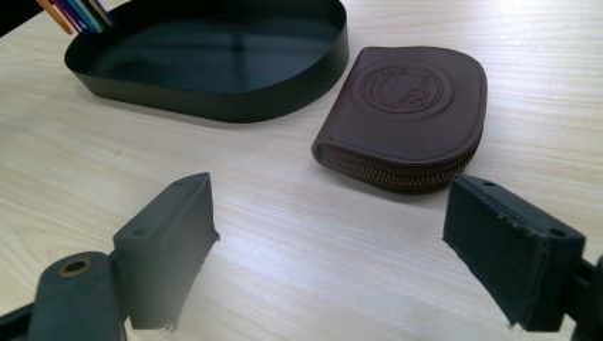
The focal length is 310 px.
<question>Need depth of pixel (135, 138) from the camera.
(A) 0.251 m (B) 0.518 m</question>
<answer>(A)</answer>
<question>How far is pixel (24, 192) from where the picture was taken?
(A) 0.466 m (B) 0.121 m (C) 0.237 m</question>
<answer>(C)</answer>
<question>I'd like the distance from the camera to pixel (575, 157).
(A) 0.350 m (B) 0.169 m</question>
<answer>(B)</answer>
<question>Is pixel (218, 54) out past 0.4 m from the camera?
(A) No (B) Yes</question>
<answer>(A)</answer>
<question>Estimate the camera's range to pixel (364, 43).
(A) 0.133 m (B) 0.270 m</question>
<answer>(B)</answer>
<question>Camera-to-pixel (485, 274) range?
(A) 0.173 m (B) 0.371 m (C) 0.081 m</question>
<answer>(C)</answer>
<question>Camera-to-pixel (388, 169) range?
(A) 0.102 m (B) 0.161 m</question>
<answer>(B)</answer>
